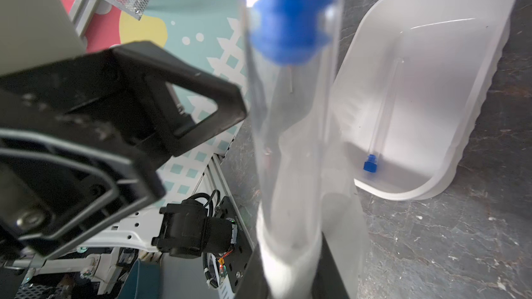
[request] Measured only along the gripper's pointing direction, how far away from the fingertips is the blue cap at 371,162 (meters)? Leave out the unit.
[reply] 0.174
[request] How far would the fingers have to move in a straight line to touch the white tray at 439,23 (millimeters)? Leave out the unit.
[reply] 335
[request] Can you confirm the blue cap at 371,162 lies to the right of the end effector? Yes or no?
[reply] yes
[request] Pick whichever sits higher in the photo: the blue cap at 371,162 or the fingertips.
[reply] the blue cap at 371,162
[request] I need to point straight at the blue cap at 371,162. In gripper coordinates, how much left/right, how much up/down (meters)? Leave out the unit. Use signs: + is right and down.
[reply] 0.110, 0.075
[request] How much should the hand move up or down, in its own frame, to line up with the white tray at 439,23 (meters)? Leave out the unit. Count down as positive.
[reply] -0.079
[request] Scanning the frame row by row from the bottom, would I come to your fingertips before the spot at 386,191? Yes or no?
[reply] yes
